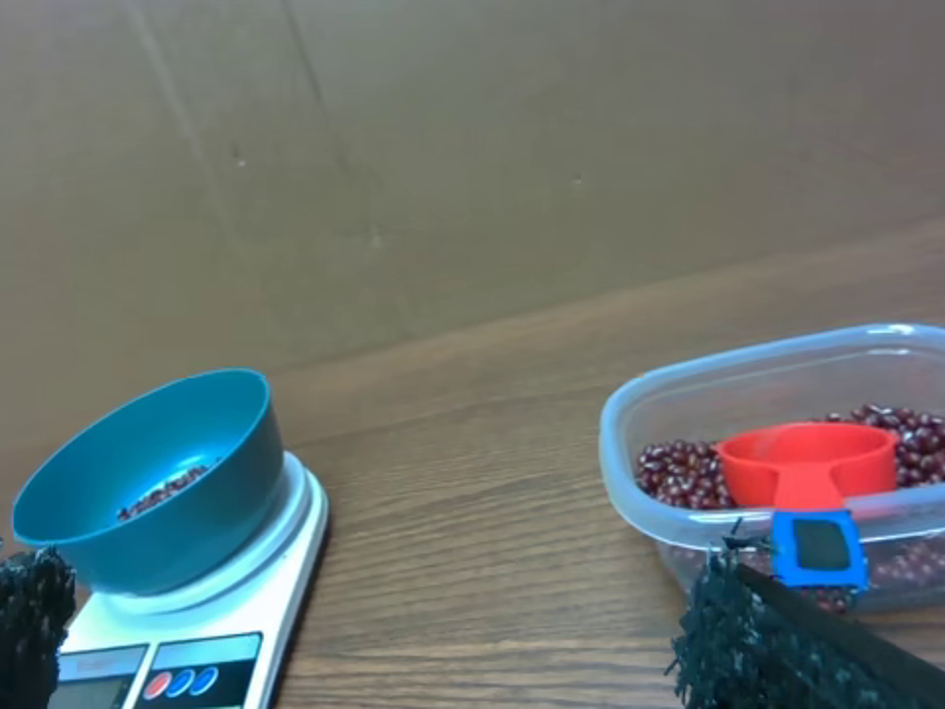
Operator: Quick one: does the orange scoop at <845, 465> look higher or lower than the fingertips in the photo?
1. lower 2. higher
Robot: 2.
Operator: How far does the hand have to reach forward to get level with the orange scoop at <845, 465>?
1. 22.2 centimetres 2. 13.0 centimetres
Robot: 2.
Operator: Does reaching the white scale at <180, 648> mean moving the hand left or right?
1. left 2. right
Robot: 1.
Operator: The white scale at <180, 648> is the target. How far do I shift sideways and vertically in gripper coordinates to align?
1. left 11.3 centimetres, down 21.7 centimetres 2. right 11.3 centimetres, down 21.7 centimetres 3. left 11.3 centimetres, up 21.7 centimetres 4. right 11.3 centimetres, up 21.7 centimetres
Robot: 1.
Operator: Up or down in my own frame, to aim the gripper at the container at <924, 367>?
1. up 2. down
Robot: 2.
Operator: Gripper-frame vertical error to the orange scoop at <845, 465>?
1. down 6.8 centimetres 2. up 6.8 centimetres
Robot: 1.
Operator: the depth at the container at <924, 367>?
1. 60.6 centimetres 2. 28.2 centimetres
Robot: 2.
